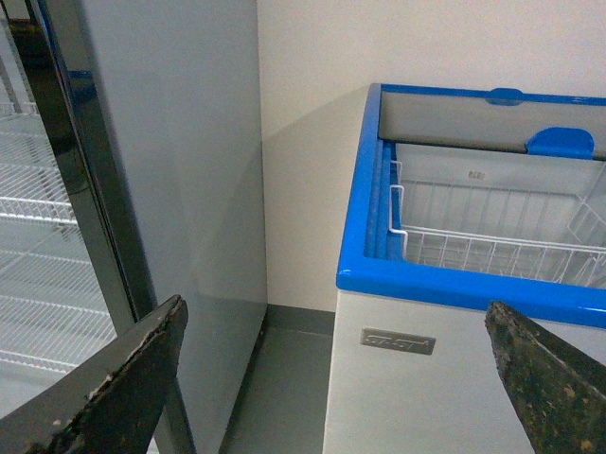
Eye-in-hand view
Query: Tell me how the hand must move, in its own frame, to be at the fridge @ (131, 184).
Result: left 18.9 centimetres; down 8.5 centimetres; forward 29.1 centimetres
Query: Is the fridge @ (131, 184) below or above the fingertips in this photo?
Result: above
